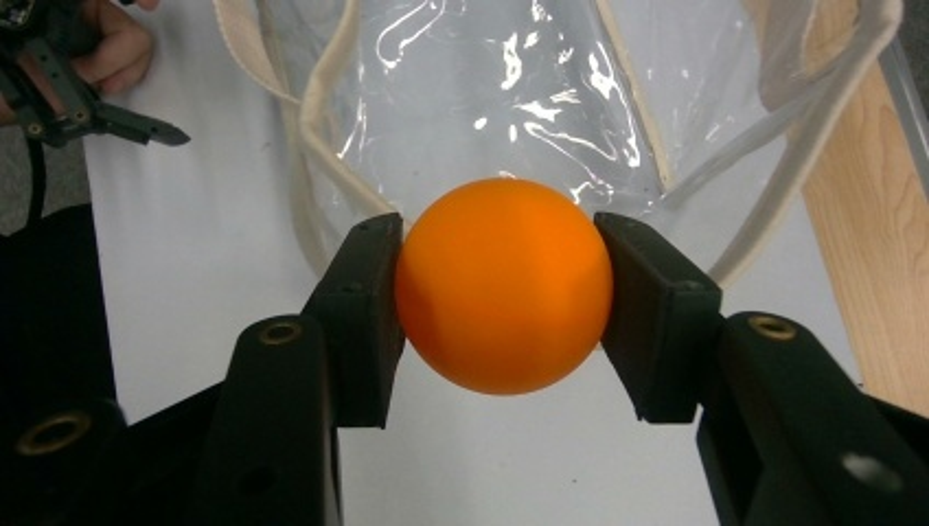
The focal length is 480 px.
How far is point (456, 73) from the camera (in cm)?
34.2
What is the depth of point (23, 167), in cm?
101.4
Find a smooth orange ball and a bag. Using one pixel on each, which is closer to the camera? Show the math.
Smooth orange ball: at (505, 275), depth ~ 8.8 cm
Bag: at (656, 104), depth ~ 33.0 cm
Depths: 8.8 < 33.0
Answer: smooth orange ball
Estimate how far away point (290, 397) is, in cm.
6.1
